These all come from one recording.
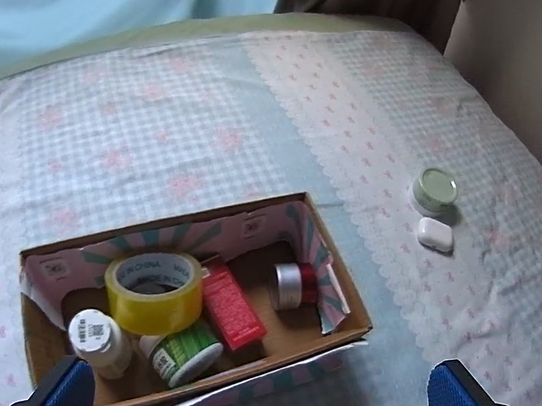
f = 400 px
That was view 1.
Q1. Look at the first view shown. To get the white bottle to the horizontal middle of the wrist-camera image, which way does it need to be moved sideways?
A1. Right.

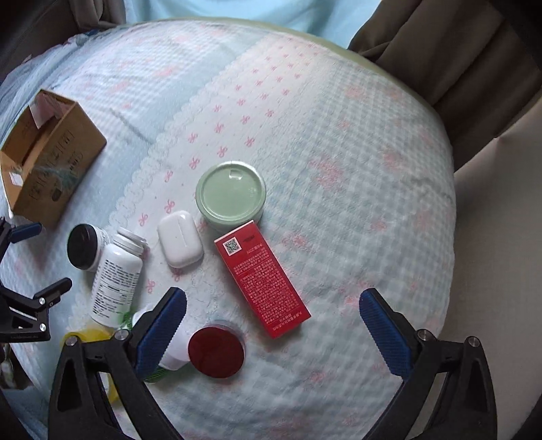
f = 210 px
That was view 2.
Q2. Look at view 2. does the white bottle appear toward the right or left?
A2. Left.

